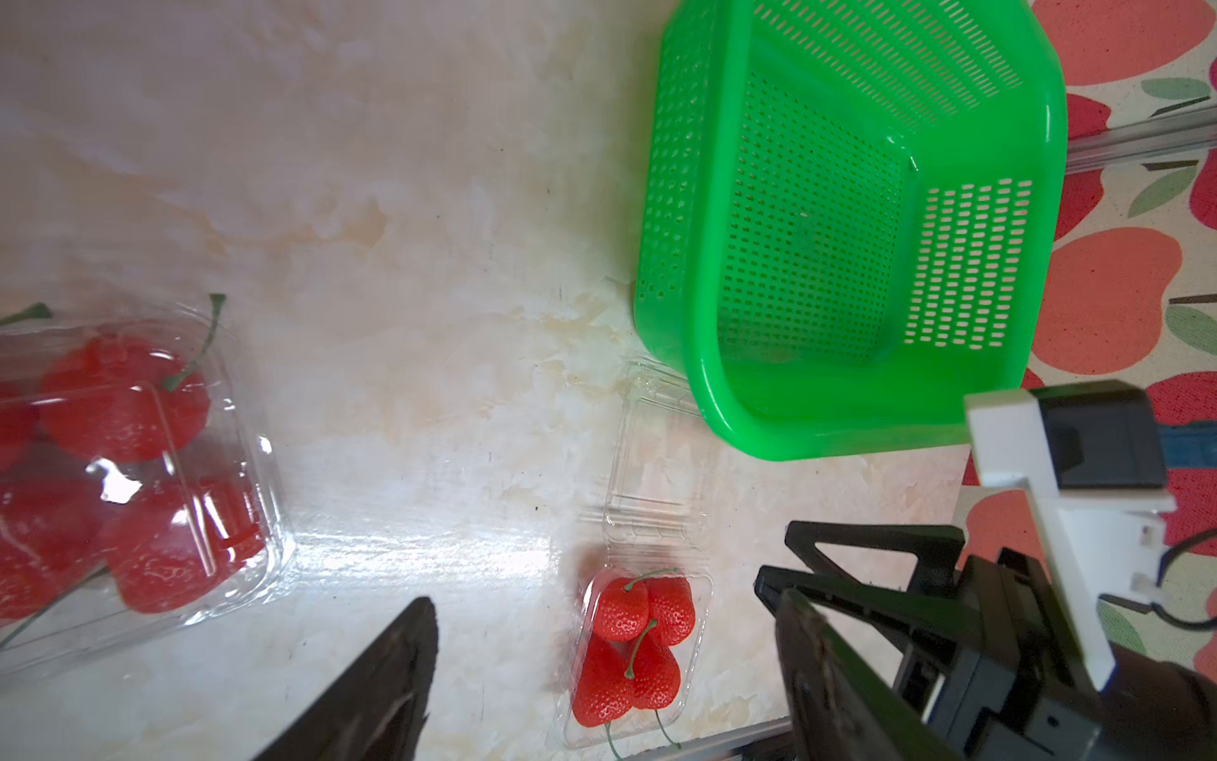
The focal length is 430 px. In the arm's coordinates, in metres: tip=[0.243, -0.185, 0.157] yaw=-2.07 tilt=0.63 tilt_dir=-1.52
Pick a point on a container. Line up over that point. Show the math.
Container: pixel (146, 537)
Spot straight below the gripper: (450, 441)
Offset right in the image: about -0.102 m
Offset up in the image: about -0.002 m
Image right, in the arm's axes = (cos(yaw), sin(yaw)) = (cos(-2.07), sin(-2.07)) = (-0.479, -0.878)
Image up, in the arm's axes = (-sin(yaw), cos(yaw)) = (0.878, -0.479)
Move = offset right * image right + offset up * image up = -0.102 * (-0.479, -0.878) + (-0.002) * (0.878, -0.479) = (0.047, 0.091) m
Goal = tip + move = (0.243, -0.185) + (0.047, 0.091) = (0.290, -0.094) m
Length of the move = sqrt(0.047^2 + 0.091^2) = 0.102 m
Lined up already (within 0.02 m)? 0.102 >= 0.02, so no
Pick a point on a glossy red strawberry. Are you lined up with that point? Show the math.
Glossy red strawberry: pixel (602, 701)
Spot straight below the gripper: (450, 441)
Offset right in the image: about 0.070 m
Offset up in the image: about -0.152 m
Image right, in the arm's axes = (cos(yaw), sin(yaw)) = (cos(-2.07), sin(-2.07)) = (-0.479, -0.878)
Image up, in the arm's axes = (-sin(yaw), cos(yaw)) = (0.878, -0.479)
Move = offset right * image right + offset up * image up = 0.070 * (-0.479, -0.878) + (-0.152) * (0.878, -0.479) = (-0.167, 0.011) m
Goal = tip + move = (0.243, -0.185) + (-0.167, 0.011) = (0.076, -0.174) m
Length of the move = sqrt((-0.167)^2 + 0.011^2) = 0.167 m
Lined up (within 0.02 m)? 0.167 >= 0.02, so no
